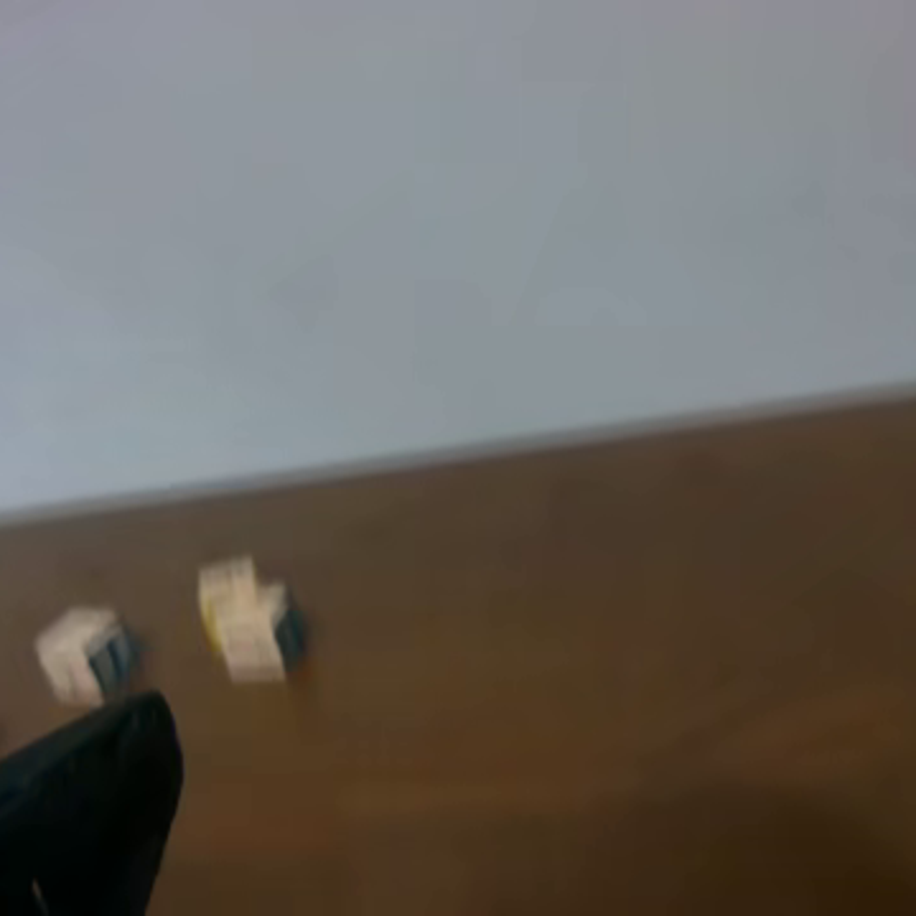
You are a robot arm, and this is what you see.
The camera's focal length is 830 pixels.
How deep is the block located at (82, 647) relative to the fingertips, in the gripper's pointing direction, in mm?
=> The block located at (82, 647) is 265 mm ahead.
How far across, left or right, is the block located at (82, 647) from the jaws, in mm?
=> 250 mm to the left, approximately.
